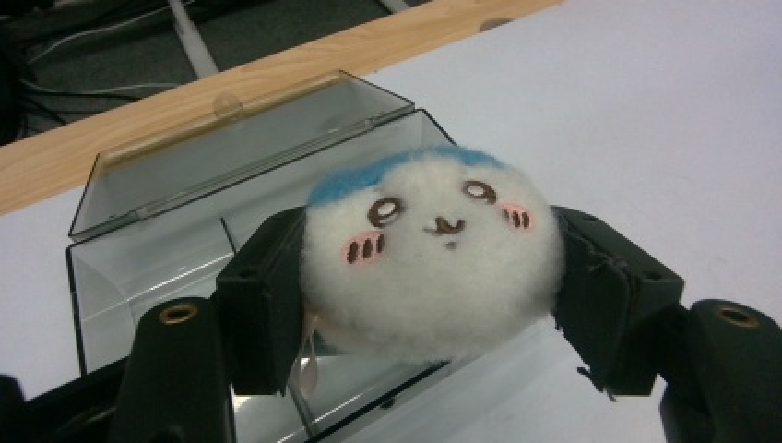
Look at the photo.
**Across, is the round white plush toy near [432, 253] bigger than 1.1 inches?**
yep

